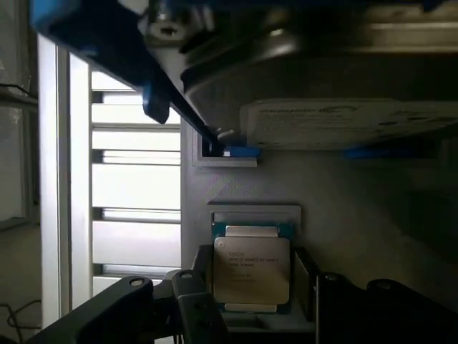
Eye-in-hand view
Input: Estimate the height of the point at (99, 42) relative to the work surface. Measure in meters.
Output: 0.150
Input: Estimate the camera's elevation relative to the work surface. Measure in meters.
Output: 0.183
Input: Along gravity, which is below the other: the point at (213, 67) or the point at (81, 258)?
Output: point at (81, 258)
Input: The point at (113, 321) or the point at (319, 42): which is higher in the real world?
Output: point at (319, 42)
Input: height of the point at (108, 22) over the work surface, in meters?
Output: 0.152
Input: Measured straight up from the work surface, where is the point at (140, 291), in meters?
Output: 0.093
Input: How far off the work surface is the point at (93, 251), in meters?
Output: 0.000
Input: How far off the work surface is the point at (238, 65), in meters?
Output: 0.142
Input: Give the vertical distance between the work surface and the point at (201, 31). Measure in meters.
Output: 0.148
